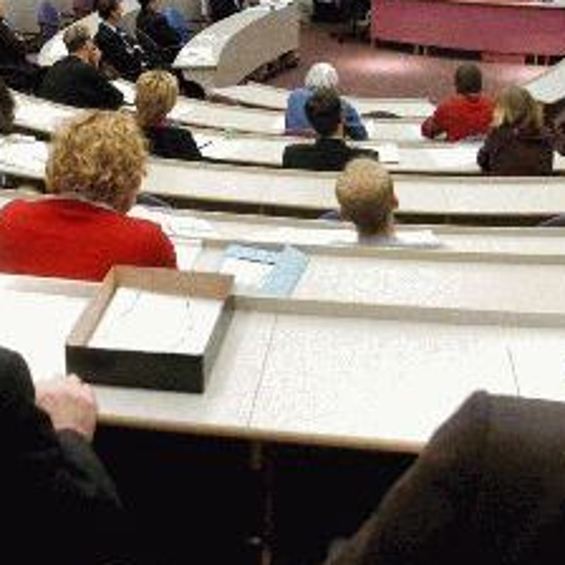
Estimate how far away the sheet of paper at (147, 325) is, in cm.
232.8
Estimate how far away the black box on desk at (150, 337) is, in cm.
229.3
